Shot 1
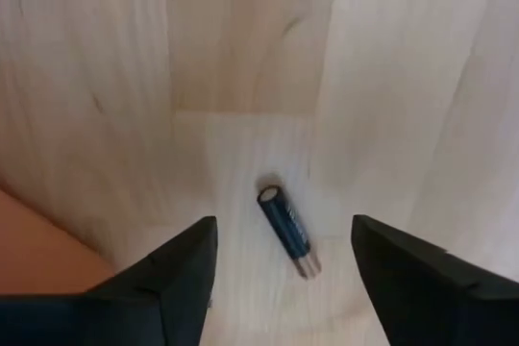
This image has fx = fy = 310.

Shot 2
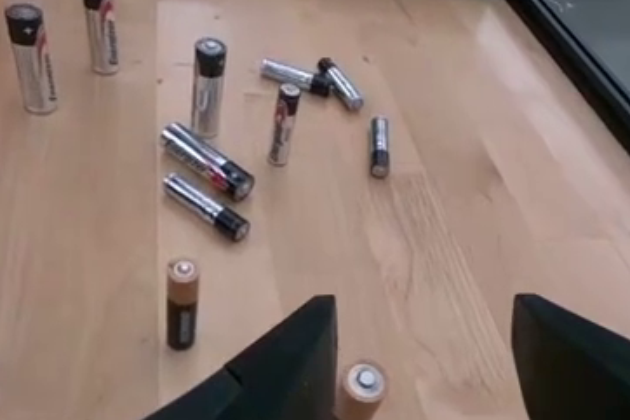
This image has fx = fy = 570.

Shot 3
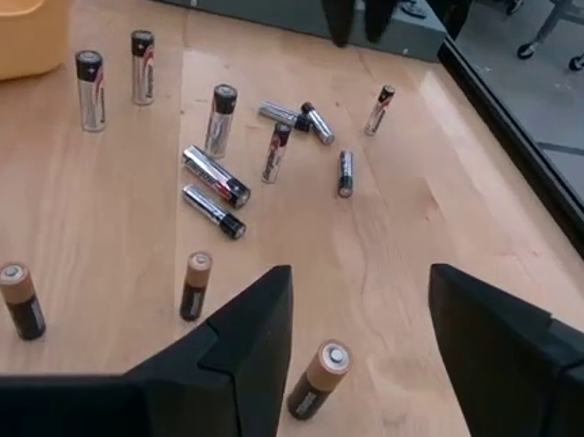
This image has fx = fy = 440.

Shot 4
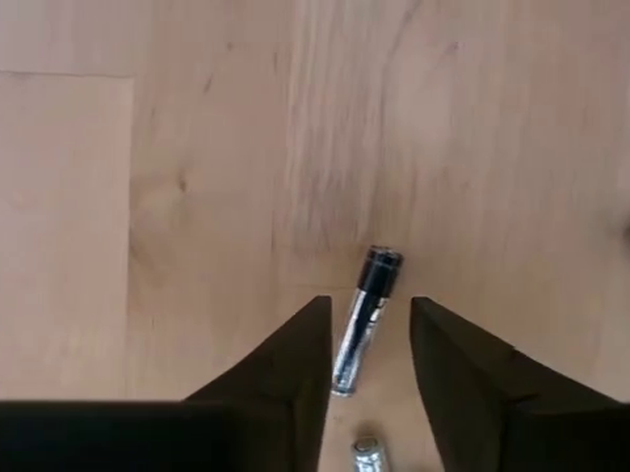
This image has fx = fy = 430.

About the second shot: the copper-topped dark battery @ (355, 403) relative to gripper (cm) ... 1.5 to the left, 4.9 down and 3.6 forward
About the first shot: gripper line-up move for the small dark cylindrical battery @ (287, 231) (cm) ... 0.2 to the right and 0.3 down
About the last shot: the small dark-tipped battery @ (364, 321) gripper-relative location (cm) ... 0.4 to the left, 0.5 down and 0.5 forward
